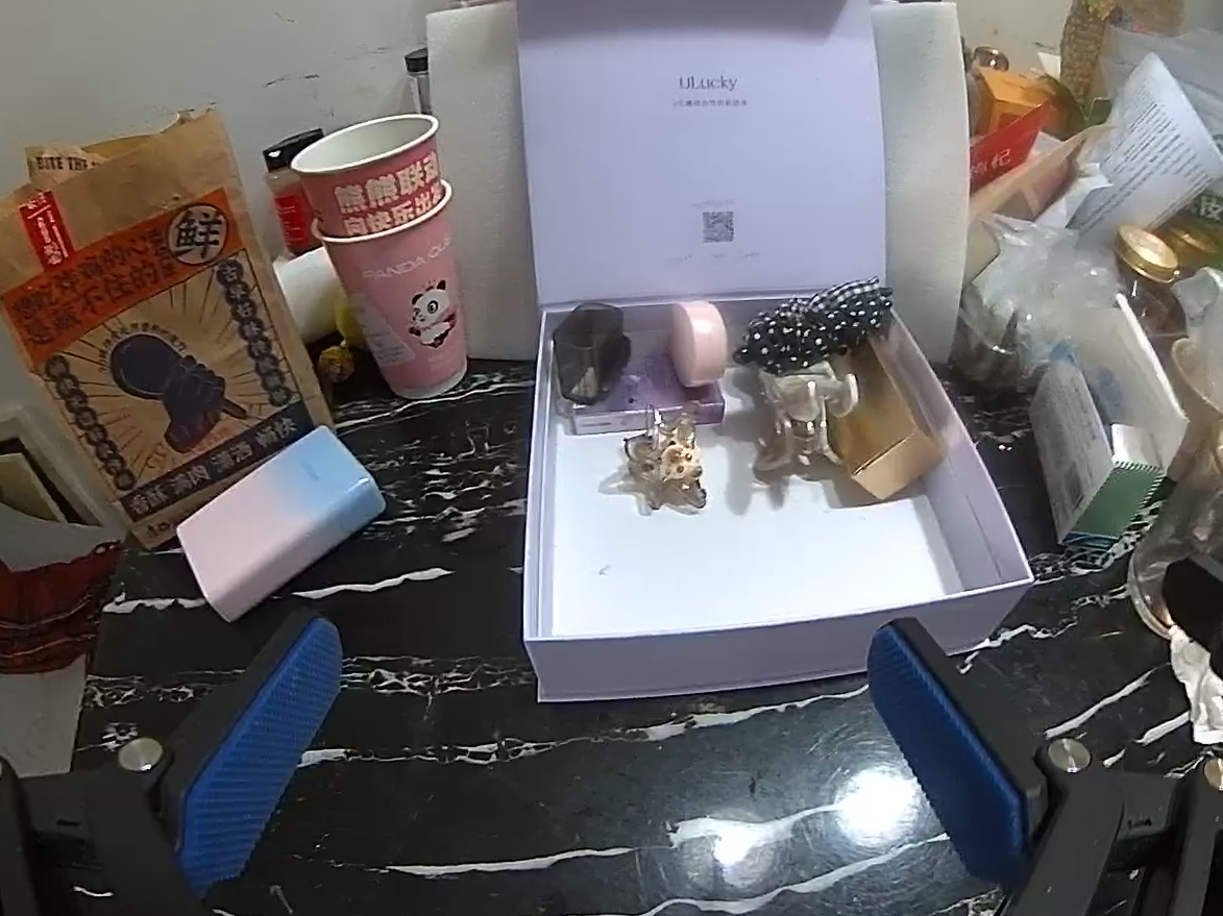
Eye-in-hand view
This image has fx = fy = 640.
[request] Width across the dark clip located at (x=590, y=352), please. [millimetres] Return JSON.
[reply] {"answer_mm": 46}
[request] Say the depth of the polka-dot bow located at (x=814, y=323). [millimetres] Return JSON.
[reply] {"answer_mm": 334}
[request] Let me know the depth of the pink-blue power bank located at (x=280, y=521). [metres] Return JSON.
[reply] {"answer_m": 0.319}
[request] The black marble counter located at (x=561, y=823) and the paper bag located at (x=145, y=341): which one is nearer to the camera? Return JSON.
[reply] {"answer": "black marble counter"}
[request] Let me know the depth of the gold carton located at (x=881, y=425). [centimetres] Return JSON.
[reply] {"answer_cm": 31.6}
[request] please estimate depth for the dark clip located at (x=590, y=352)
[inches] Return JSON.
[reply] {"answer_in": 13.9}
